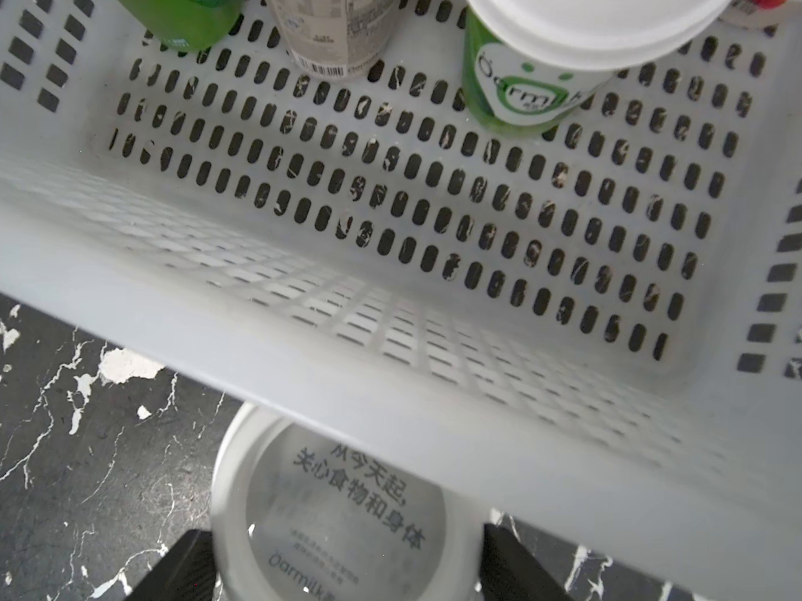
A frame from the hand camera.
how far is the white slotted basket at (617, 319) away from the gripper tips about 5.3 inches
